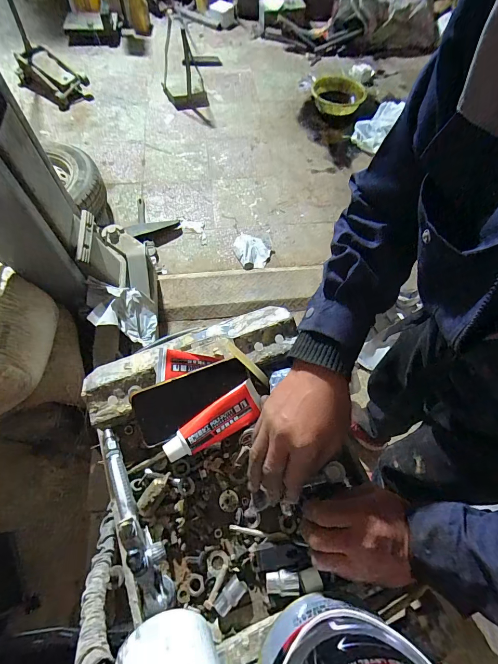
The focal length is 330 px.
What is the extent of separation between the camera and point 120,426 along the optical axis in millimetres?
473

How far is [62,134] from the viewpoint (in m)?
2.19

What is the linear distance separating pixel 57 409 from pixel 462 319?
124.5 centimetres

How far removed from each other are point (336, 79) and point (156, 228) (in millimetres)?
1692

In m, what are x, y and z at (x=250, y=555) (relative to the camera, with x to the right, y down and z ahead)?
(0.002, 0.274, 0.402)

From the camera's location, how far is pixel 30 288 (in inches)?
44.43

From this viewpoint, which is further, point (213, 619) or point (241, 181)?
point (241, 181)

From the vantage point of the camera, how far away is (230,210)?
1844 millimetres

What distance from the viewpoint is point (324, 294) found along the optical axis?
0.39 m

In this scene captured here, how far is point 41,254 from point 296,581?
1.16 m

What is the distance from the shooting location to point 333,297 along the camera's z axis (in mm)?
378

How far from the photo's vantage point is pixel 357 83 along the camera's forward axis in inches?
88.25

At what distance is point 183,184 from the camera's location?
190.7 cm

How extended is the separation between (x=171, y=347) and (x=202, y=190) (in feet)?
5.39

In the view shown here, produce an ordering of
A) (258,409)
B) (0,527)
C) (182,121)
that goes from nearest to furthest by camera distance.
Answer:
(258,409) → (0,527) → (182,121)

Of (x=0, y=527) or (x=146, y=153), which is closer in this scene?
(x=0, y=527)

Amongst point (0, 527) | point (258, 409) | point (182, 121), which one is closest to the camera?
point (258, 409)

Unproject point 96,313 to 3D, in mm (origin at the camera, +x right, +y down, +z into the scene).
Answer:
(-535, -67, 1149)

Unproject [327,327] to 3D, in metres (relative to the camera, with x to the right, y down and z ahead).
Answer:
(0.089, -0.005, 0.372)

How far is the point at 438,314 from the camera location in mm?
300

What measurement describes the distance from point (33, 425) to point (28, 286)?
0.49 meters

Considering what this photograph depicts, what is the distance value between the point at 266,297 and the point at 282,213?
0.57 meters

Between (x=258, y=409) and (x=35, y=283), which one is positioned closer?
(x=258, y=409)
